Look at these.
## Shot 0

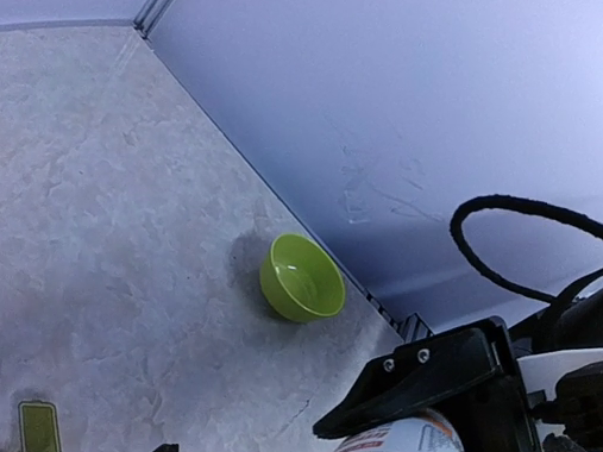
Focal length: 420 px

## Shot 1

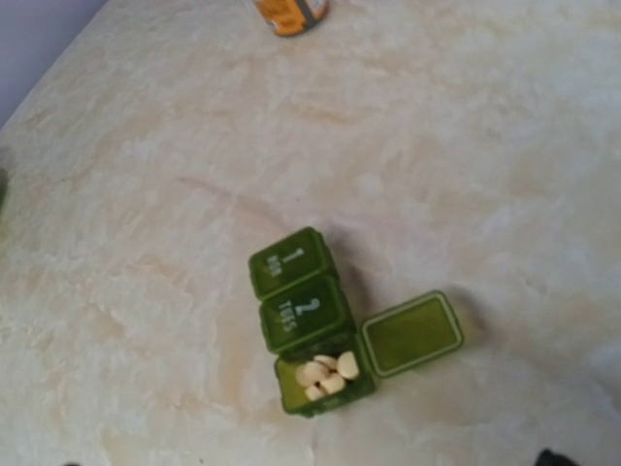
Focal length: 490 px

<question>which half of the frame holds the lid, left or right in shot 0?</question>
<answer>left</answer>
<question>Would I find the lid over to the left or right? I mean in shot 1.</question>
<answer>right</answer>
